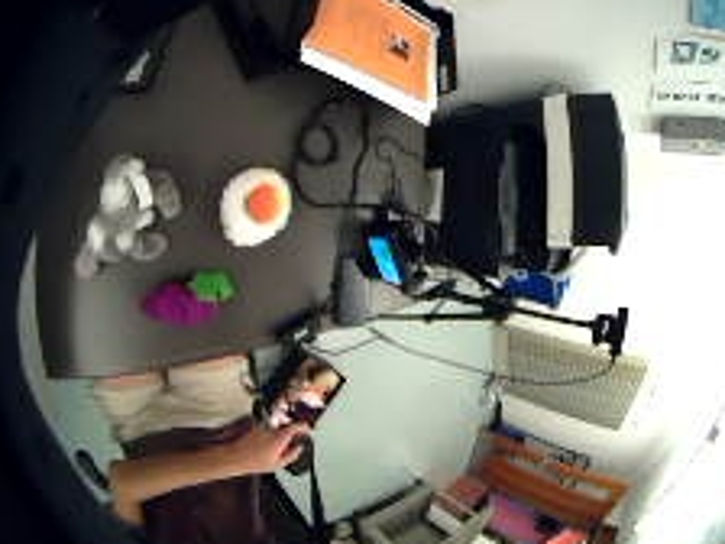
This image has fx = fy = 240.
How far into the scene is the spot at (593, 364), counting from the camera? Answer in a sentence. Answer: From where the picture was taken, the spot at (593, 364) is about 63.7 inches away.
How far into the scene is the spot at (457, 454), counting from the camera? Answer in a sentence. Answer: From where the picture was taken, the spot at (457, 454) is about 101.1 inches away.
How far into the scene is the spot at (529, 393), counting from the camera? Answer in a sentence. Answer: From where the picture was taken, the spot at (529, 393) is about 94.6 inches away.
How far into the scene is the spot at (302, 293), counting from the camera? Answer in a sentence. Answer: From where the picture was taken, the spot at (302, 293) is about 19.0 inches away.
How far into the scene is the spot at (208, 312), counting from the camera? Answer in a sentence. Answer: From where the picture was taken, the spot at (208, 312) is about 13.1 inches away.
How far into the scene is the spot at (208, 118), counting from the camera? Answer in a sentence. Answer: From where the picture was taken, the spot at (208, 118) is about 12.9 inches away.
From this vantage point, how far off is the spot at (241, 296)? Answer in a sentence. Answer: The spot at (241, 296) has a depth from the camera of 16.5 inches.
